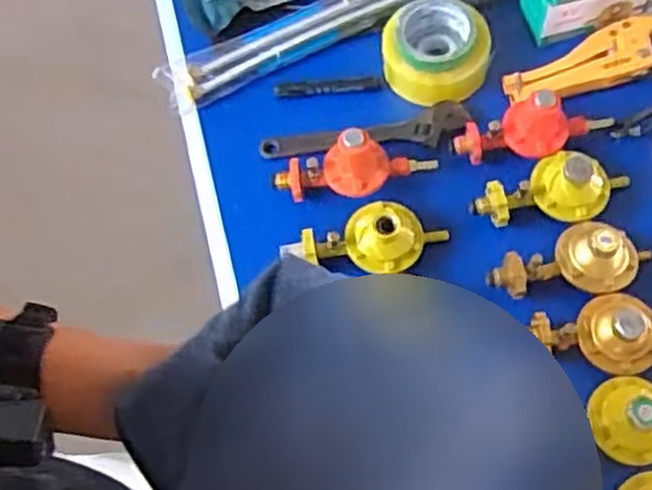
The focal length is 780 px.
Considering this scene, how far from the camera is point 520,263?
0.82 m

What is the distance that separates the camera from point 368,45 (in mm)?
983

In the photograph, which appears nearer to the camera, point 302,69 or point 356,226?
point 356,226

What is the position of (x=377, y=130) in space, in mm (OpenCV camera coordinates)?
(61, -137, 928)

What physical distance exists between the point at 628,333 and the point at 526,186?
0.623ft

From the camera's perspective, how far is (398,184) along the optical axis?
2.947ft

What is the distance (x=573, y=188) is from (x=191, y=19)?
1.801 feet

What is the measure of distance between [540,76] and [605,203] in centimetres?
18.8

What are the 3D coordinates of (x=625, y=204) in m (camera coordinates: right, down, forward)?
(0.336, -0.045, 0.864)

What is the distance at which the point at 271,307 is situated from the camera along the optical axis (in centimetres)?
43.0

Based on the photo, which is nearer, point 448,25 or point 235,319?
point 235,319

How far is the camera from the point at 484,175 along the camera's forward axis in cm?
88.3

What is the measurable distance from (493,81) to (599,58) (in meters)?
0.13

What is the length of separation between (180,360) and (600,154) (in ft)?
2.10

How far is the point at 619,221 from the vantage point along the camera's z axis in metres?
0.86

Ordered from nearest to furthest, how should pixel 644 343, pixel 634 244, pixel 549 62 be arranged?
pixel 644 343
pixel 634 244
pixel 549 62

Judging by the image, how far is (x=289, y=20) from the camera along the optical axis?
1.00 meters

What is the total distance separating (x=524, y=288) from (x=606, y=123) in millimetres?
234

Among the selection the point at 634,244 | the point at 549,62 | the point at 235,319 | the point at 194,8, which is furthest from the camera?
the point at 194,8

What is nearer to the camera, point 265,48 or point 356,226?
point 356,226

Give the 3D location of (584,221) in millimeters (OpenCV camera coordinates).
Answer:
(280, -26, 834)

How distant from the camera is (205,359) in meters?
0.42

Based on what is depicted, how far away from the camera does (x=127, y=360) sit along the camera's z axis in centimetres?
46.3
